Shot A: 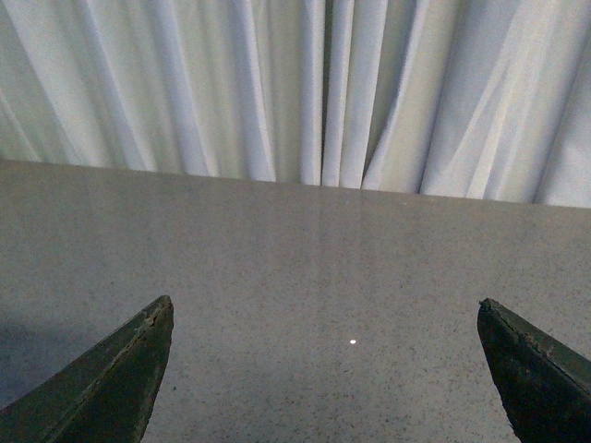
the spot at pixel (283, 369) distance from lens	344 millimetres.
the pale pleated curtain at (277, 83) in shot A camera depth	614 millimetres.
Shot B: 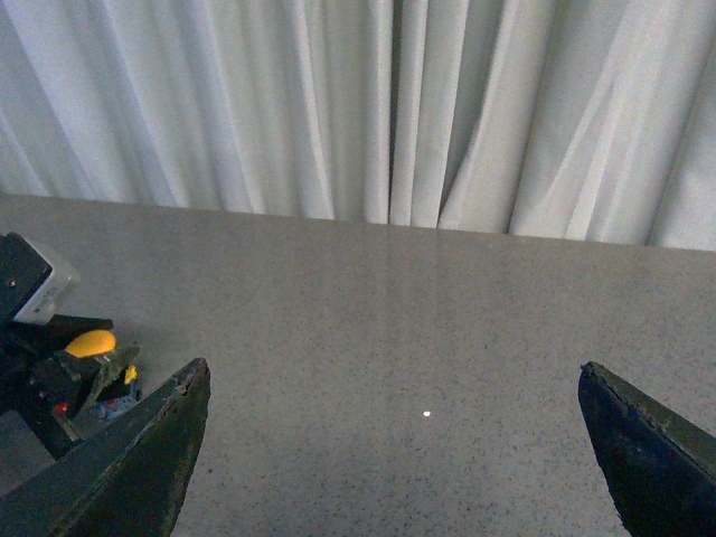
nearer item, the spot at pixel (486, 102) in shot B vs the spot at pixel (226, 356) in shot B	The spot at pixel (226, 356) in shot B.
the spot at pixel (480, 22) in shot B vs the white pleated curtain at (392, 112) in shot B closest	The spot at pixel (480, 22) in shot B.
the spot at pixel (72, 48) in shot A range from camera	656 millimetres.
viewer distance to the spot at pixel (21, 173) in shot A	753 millimetres.
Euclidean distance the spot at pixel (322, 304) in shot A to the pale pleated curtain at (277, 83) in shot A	387 millimetres.
